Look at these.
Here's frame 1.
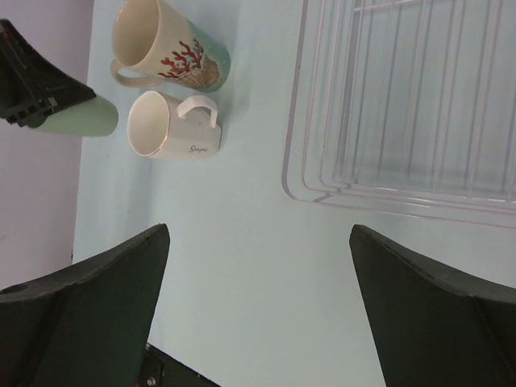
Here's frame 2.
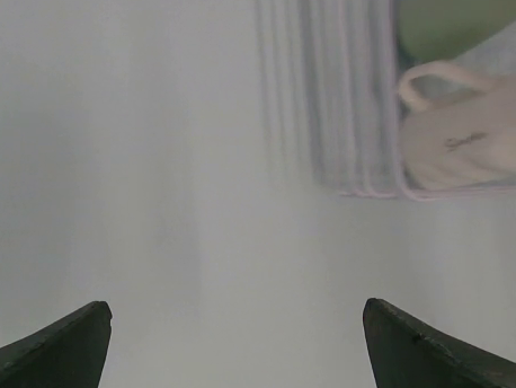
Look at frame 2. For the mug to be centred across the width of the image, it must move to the left.
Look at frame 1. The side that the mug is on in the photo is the left.
